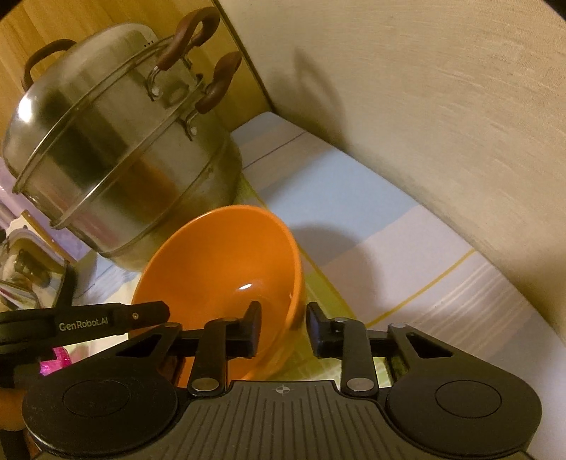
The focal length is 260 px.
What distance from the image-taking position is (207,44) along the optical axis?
37.0 centimetres

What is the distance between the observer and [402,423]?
42 millimetres

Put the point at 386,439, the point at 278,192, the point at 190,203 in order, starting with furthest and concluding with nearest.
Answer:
the point at 278,192, the point at 190,203, the point at 386,439

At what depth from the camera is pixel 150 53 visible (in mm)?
183

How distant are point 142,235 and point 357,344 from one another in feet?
0.89

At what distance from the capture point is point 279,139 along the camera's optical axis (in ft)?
1.33

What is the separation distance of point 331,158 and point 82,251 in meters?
0.58

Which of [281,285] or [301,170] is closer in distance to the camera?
[281,285]

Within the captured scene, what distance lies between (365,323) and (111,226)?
277 millimetres

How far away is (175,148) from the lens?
24.3 cm

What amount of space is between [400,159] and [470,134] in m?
0.10

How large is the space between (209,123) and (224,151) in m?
0.04

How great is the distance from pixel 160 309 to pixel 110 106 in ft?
0.62

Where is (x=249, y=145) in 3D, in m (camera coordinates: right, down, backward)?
(-0.054, -0.171, -0.432)

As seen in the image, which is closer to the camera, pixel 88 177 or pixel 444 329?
pixel 444 329

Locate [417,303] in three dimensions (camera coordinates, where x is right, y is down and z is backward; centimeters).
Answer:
(10.7, 4.6, -18.5)

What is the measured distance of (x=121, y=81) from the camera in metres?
0.17

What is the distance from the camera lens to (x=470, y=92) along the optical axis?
4.32 inches

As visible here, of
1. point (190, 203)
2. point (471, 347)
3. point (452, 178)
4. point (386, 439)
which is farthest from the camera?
point (190, 203)

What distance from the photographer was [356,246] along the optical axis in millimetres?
238

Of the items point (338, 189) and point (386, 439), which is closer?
point (386, 439)

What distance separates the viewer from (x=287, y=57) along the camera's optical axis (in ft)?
0.97

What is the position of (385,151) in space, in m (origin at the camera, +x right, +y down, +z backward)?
(0.111, -0.099, -0.255)
